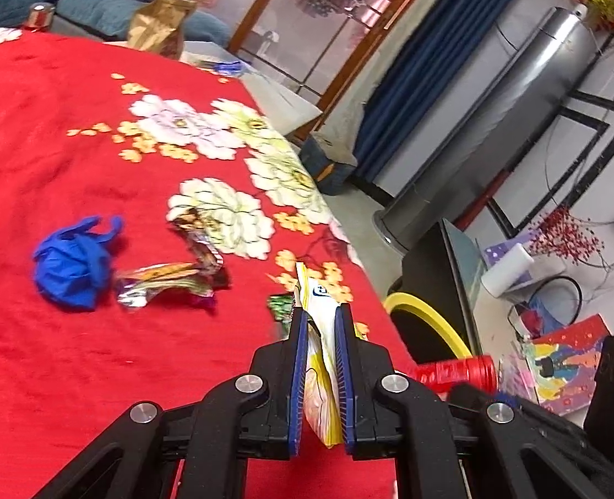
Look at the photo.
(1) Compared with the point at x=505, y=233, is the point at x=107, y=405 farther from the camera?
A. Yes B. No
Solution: B
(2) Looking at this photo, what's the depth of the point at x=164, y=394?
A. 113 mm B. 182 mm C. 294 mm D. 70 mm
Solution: B
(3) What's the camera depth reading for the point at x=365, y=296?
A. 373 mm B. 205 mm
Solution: A
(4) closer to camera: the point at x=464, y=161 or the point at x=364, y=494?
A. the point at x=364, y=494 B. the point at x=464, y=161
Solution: A
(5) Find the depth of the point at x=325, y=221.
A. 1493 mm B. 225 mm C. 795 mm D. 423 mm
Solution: D
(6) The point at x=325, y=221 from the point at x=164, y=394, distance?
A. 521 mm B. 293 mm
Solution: B
